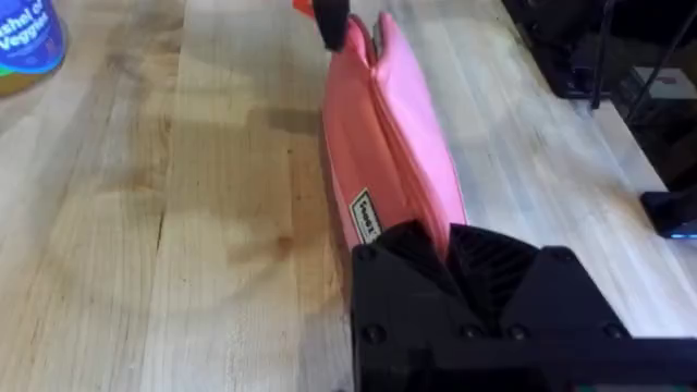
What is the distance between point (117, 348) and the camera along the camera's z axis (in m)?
0.236

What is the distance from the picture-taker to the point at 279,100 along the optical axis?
36.0 centimetres

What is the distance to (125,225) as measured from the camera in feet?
0.907

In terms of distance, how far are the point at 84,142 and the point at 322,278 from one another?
21.2cm

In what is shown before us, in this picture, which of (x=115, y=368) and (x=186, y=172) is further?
(x=186, y=172)

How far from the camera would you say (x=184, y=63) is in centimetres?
36.5

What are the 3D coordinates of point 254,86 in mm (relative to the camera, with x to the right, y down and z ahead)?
(-84, -104, 364)

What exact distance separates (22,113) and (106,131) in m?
0.065

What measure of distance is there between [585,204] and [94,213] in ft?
1.300

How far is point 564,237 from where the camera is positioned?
0.330 metres

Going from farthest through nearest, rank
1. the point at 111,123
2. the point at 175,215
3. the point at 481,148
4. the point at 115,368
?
1. the point at 481,148
2. the point at 111,123
3. the point at 175,215
4. the point at 115,368

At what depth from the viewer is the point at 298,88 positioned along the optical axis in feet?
1.219

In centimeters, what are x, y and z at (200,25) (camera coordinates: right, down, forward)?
(-14.4, -17.4, 39.6)

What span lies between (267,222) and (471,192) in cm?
17.3

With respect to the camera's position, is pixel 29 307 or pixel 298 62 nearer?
pixel 29 307

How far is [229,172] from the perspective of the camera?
0.312 metres

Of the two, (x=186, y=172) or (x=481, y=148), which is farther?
(x=481, y=148)

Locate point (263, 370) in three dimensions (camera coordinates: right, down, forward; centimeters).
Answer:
(-5.0, 10.4, 24.3)

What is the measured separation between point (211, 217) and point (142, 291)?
0.067m

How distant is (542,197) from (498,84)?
0.142 m

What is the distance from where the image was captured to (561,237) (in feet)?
1.080

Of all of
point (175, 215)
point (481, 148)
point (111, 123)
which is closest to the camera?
point (175, 215)

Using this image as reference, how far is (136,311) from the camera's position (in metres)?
0.249
